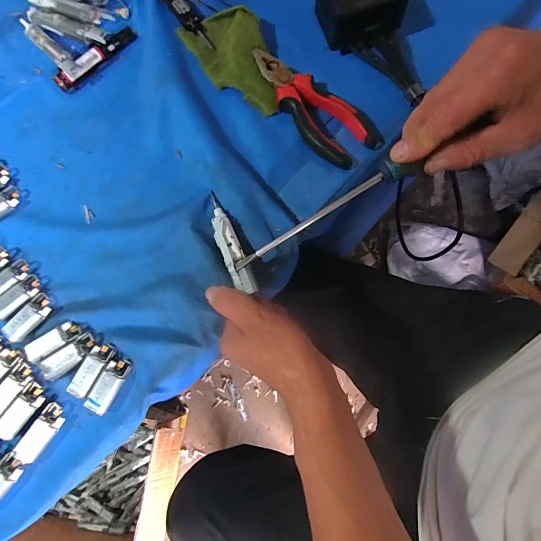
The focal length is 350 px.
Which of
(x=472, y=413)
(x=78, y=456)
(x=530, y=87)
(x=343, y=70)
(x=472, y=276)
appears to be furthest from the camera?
(x=472, y=276)

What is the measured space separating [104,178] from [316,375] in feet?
0.947

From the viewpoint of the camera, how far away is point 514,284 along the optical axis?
74.0 centimetres

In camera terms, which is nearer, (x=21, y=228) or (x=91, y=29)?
(x=21, y=228)

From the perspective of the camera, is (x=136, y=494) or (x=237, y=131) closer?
(x=237, y=131)

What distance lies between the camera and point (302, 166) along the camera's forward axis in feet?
1.142

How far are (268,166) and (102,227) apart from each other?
0.580ft

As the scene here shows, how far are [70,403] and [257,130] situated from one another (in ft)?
1.027

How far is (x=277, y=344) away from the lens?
10.23 inches

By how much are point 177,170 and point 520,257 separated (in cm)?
74.4

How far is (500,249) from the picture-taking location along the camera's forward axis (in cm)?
75.9

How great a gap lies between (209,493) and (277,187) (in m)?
0.375

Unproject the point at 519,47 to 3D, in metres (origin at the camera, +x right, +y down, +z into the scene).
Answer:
(0.141, -0.127, 0.197)

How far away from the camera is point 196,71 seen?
38.1 centimetres

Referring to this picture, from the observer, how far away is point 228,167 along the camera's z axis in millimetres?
337

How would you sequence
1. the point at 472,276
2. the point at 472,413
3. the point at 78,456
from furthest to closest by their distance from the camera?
the point at 472,276 > the point at 472,413 > the point at 78,456

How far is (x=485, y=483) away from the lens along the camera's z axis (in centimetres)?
28.0

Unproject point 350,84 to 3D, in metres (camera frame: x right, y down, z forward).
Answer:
(0.084, -0.195, 0.363)

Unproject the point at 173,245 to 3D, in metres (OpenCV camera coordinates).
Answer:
(-0.093, -0.024, 0.333)

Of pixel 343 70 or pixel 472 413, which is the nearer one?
pixel 472 413

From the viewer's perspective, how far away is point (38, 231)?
0.346 metres

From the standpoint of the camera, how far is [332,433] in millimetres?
234

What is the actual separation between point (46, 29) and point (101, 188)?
0.218 meters
